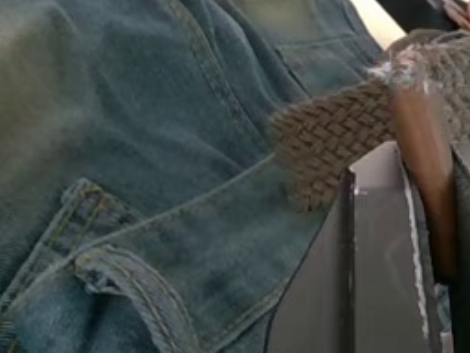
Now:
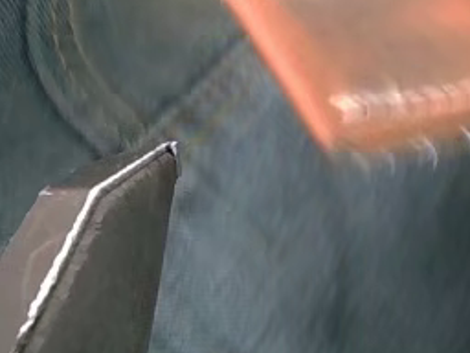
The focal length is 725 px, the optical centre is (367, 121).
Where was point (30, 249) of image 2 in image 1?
on the gripper
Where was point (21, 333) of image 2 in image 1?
on the gripper
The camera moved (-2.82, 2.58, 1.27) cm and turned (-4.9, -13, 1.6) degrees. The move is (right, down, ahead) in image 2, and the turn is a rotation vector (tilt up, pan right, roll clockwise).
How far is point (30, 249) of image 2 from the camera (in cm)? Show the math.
Match in image 1: it moves with the camera, so can't triangulate
Depth by eye ≈ 7.0 cm
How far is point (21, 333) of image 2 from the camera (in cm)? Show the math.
Match in image 1: it moves with the camera, so can't triangulate
Depth by eye ≈ 6.2 cm
